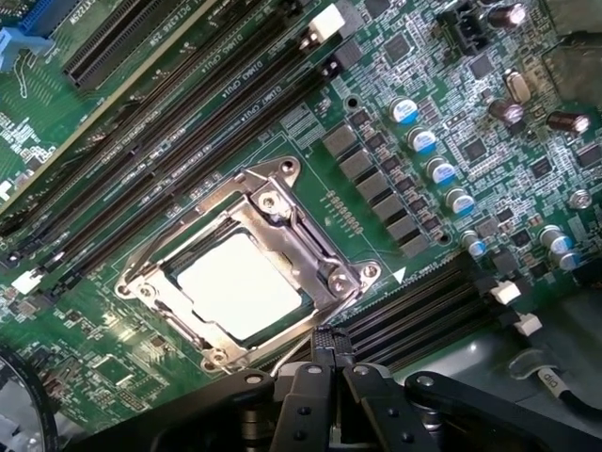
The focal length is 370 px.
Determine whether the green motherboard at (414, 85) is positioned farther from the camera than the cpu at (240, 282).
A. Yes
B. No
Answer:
B
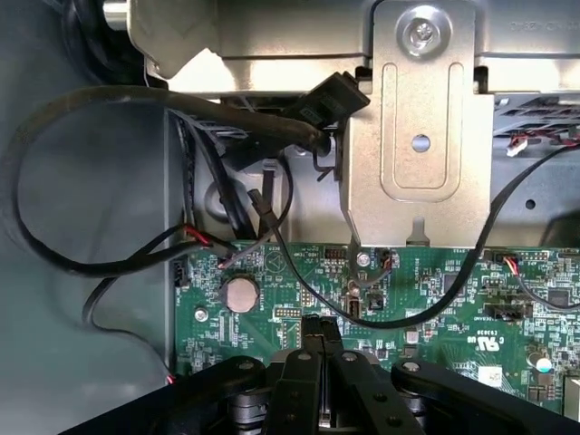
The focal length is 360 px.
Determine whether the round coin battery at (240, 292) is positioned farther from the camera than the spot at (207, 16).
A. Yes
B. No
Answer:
A
